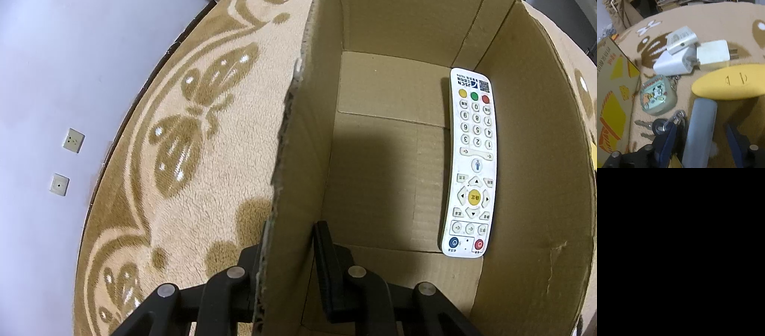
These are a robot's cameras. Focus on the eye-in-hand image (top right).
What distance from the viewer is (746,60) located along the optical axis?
0.161 m

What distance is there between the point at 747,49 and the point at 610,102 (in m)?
0.235

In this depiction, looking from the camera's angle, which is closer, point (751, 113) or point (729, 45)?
point (751, 113)

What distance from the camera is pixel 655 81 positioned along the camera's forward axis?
0.174m

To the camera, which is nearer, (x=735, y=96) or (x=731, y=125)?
(x=731, y=125)

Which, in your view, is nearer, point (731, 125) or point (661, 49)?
point (731, 125)

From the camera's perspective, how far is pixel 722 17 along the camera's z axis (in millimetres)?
245

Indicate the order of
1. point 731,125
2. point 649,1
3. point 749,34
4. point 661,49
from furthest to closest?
point 649,1, point 661,49, point 749,34, point 731,125

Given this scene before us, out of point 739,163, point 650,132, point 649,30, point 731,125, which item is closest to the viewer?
point 739,163

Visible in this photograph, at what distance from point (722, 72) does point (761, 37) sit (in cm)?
11.5

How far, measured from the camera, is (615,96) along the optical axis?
0.164 metres

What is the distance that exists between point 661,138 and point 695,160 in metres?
0.049

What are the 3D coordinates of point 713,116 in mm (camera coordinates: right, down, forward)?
(38, 38, 128)

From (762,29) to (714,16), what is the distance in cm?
12.8

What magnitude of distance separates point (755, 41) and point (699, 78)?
126 mm

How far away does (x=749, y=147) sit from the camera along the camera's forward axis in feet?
0.206

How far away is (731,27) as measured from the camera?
214 mm

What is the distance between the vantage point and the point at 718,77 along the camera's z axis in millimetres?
159

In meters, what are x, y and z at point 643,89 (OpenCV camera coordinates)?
(-0.059, 0.007, 0.177)

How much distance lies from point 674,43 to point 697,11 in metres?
0.221

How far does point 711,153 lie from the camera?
0.387 ft

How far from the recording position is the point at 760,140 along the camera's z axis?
0.332 ft

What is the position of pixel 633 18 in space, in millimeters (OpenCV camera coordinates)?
(-488, -639, 942)
